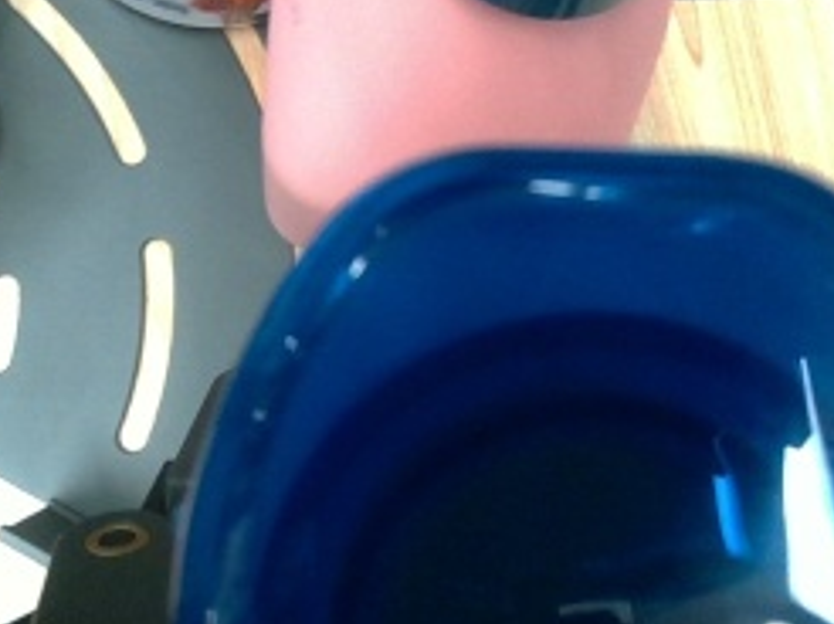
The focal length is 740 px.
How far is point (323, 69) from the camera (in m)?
0.11
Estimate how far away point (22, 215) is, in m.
0.19
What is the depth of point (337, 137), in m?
0.10
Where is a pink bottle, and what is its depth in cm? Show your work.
Position in the image: (415, 72)
Edge pixels: (266, 111), (639, 111)
Apparent size = 639 - 266 = 373 px
True size ≈ 5.4 cm
Distance from the camera = focal length · true size / apparent size = 740 · 5.4 / 373 = 10.7 cm
